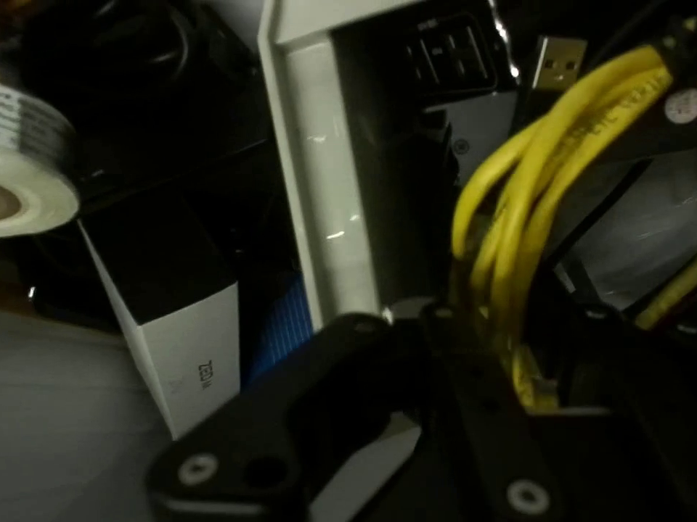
**Question:** Which is closest to the camera between pixel [601, 257] and pixel [404, 486]? Tell me briefly.
**Answer:** Pixel [404, 486], I think.

**Question:** how far away is pixel [244, 476] from pixel [404, 486]
Tell me briefly.
**Answer:** approx 2.4 cm

**Question:** What is the Euclidean distance between pixel [601, 257] and pixel [580, 265]? Tell me briefly.
**Answer:** roughly 0.9 cm

**Question:** From where this photo was taken, how far away is pixel [435, 72]? Tell me briefly.
**Answer:** Roughly 17.8 cm from the viewpoint.

**Question:** How far is it from pixel [379, 238] over to pixel [435, 72]? Tell me briefly.
**Answer:** About 6.2 cm apart.

